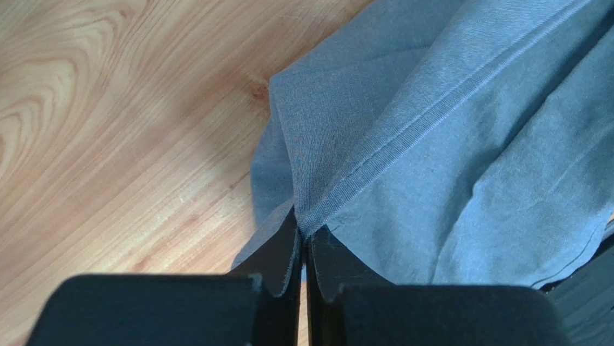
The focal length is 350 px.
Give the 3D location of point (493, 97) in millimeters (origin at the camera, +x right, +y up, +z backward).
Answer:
(137, 55, -257)

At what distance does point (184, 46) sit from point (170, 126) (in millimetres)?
53

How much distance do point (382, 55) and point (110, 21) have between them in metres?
0.173

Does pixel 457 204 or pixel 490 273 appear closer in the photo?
pixel 457 204

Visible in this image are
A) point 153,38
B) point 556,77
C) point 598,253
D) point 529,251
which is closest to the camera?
point 153,38

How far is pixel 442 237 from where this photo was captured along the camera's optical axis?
0.290 m

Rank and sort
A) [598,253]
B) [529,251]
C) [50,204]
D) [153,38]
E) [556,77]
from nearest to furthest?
[153,38] → [50,204] → [556,77] → [529,251] → [598,253]

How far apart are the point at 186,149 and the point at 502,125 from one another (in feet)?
0.770

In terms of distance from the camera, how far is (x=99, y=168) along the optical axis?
9.38 inches

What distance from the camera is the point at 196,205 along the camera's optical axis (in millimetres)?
257

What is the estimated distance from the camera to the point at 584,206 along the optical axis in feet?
0.930

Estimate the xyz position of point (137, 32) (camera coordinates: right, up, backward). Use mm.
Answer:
(-105, 87, -216)

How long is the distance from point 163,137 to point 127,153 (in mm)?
27

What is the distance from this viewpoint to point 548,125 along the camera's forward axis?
26.8 cm

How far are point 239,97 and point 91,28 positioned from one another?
0.317ft

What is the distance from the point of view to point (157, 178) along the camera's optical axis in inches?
9.71

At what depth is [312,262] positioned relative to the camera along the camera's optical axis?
0.087 m

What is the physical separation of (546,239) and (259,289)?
0.329 m

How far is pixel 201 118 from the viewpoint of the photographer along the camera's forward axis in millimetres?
238

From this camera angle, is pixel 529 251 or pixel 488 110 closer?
pixel 488 110

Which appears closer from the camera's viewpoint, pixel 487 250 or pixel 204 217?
pixel 204 217

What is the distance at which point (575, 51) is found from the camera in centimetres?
26.0

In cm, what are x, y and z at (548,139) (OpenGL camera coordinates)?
(18.7, 2.6, -27.1)
